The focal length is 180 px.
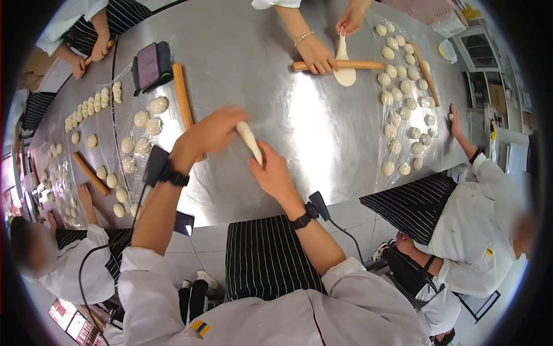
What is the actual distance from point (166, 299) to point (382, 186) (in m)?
0.684

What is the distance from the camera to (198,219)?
1.859 ft

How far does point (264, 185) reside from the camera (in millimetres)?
396

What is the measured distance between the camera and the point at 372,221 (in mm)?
1598

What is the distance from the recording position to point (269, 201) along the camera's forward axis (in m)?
0.515

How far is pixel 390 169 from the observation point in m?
0.515

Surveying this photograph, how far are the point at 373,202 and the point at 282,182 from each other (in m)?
0.813

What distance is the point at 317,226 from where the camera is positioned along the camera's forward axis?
388 mm

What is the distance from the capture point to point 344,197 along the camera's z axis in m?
0.548

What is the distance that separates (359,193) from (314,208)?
0.849 ft

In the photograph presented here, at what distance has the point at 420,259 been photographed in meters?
0.552

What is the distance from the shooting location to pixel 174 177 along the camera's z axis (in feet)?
0.922

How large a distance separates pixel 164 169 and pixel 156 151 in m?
0.035

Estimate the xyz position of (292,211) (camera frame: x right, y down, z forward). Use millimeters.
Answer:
(47, 83, 390)

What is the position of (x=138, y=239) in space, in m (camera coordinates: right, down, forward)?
(-0.242, 0.117, 0.238)

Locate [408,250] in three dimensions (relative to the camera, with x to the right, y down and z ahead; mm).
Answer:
(688, 380, 624)
